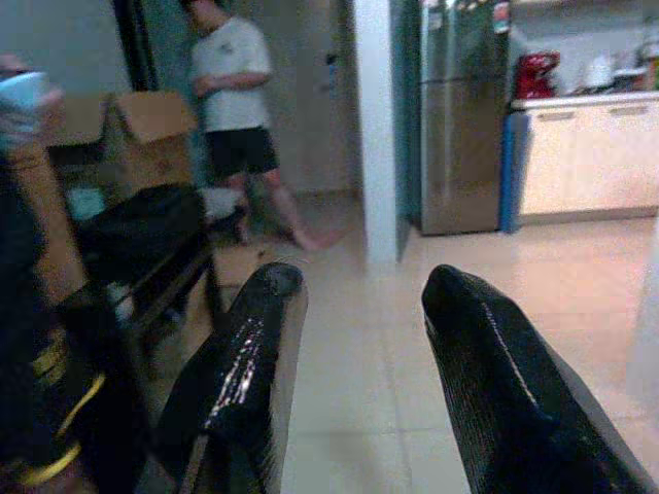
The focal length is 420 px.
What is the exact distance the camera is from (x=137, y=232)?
2.988 ft

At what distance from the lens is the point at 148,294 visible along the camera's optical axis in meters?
0.906

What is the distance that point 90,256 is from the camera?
92.5 centimetres

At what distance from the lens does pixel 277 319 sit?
74 mm

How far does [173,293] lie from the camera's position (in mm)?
961

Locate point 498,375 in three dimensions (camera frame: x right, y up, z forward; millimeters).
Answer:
(26, -20, 65)

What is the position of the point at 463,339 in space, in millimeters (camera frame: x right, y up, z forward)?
(24, -17, 76)

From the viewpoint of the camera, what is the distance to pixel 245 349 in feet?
0.214

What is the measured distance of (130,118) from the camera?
3.613 ft

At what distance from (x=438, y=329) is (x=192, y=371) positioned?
51mm

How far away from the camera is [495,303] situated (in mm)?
76

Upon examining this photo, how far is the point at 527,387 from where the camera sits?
0.061 metres

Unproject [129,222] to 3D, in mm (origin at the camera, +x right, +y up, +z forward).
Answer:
(-456, 52, 937)
